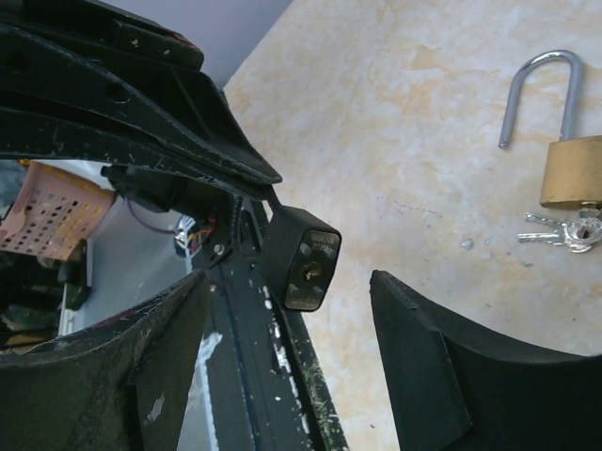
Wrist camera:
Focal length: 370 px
1. Of the shackle at (565, 55) and the thin silver key at (579, 234), which one is farther from the gripper's fingertips?
shackle
2. Which direction on screen, down or up, brings the brass padlock at (571, 187) to the shackle at (565, 55)?
up
3. Does the gripper move away from the brass padlock at (571, 187) when it travels right? Yes or no?
no
